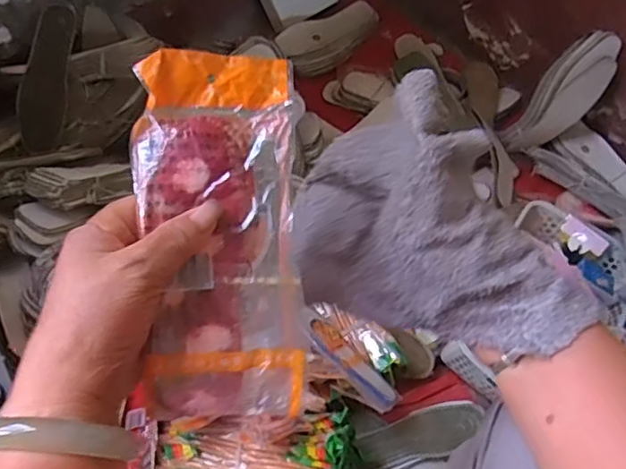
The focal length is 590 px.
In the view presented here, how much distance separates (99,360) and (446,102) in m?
0.88

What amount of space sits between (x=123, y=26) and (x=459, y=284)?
85.4 cm

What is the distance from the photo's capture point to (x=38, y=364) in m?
0.27

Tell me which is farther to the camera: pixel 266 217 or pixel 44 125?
pixel 44 125

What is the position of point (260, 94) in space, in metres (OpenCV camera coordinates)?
(-0.030, -0.080, 0.338)

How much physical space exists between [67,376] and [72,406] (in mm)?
14

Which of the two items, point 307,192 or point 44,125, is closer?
point 307,192

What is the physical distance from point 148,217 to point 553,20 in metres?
0.96

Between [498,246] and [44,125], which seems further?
[44,125]

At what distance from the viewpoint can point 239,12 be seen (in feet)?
3.96

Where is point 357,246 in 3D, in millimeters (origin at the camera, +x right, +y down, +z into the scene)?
(31, 8, 403)

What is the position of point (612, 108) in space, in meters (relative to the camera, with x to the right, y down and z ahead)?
(0.533, -0.224, 1.050)

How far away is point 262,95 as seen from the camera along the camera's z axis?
1.111 feet

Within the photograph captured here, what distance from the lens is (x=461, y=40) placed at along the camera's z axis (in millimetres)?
1227

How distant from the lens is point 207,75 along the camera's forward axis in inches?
12.89

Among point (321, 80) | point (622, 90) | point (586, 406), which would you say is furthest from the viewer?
point (321, 80)

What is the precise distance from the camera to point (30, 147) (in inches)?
34.22

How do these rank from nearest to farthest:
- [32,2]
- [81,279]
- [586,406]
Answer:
[81,279] → [586,406] → [32,2]

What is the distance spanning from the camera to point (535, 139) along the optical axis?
1.04 metres

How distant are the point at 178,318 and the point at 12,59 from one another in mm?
765

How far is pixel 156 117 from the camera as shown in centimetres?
32.6

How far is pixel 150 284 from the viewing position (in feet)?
0.94
